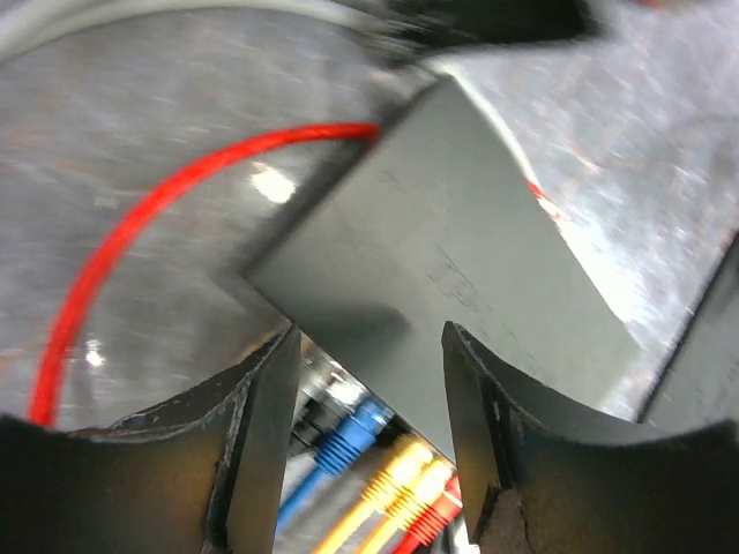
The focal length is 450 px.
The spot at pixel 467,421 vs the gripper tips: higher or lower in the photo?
The spot at pixel 467,421 is lower in the photo.
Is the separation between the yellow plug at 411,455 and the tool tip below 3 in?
Yes.
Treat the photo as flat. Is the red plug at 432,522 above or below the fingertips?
In the photo, the red plug at 432,522 is below the fingertips.
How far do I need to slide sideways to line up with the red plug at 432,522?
Best guess: 26 mm to the right.
